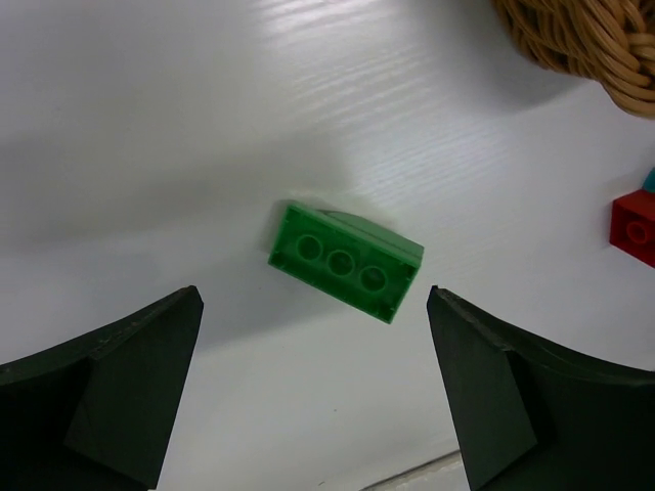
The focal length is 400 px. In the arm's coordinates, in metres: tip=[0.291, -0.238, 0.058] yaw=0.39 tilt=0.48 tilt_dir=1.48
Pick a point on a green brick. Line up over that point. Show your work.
Green brick: at (340, 253)
Where the gripper would land: (296, 251)
Gap right in the picture ≈ 0.018 m
Gap up in the picture ≈ 0.000 m
Picture right, in the arm's axes = (cos(yaw), sin(yaw)) = (cos(0.39), sin(0.39)) = (0.925, 0.380)
Picture up, in the arm's axes = (-sin(yaw), cos(yaw)) = (-0.380, 0.925)
Move = gap right · picture right + gap up · picture up = 0.018 · (0.925, 0.380) + 0.000 · (-0.380, 0.925) = (0.017, 0.007) m
Target = tip + move = (0.291, -0.238) + (0.017, 0.007) = (0.308, -0.231) m
Length of the move = √(0.017² + 0.007²) = 0.018 m
Already lined up (within 0.02 m)? 0.018 < 0.02, so yes
